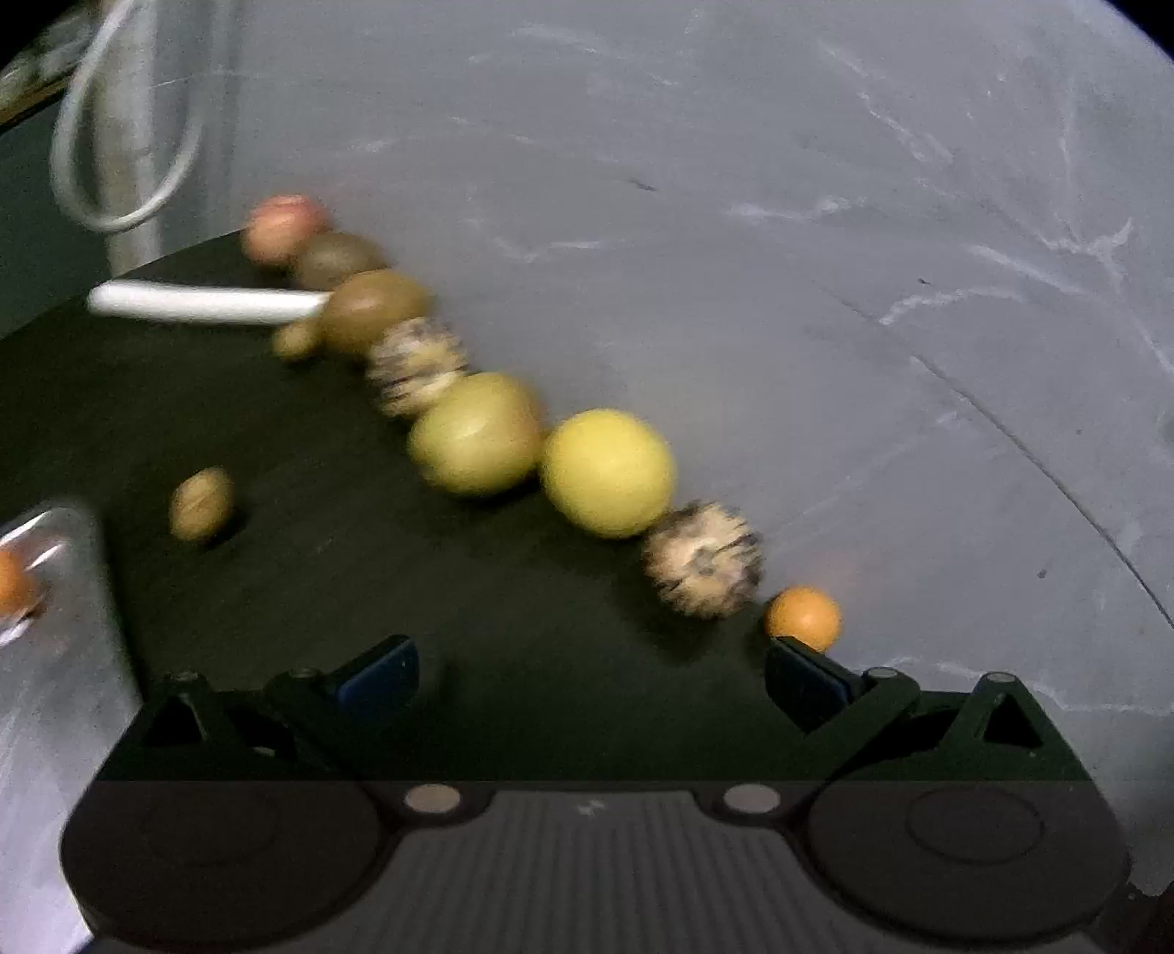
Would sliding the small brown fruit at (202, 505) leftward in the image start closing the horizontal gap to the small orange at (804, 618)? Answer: no
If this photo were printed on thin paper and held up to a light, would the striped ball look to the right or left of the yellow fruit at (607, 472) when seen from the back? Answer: right
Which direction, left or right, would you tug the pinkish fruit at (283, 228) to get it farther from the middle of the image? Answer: left
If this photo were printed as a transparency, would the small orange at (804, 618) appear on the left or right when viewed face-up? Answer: right
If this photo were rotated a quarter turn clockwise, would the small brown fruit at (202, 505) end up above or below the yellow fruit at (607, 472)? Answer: above
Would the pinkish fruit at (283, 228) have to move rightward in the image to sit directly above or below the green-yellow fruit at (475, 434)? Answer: yes
